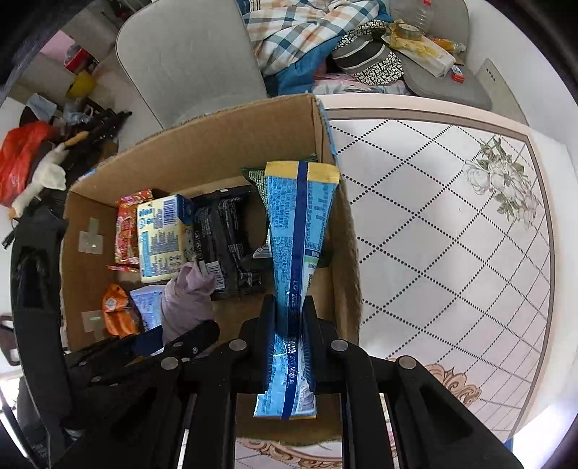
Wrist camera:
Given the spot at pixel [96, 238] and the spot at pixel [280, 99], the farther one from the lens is the spot at pixel [96, 238].
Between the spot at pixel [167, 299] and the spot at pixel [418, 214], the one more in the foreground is the spot at pixel [167, 299].
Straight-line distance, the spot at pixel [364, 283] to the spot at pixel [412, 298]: 5.9 centimeters.
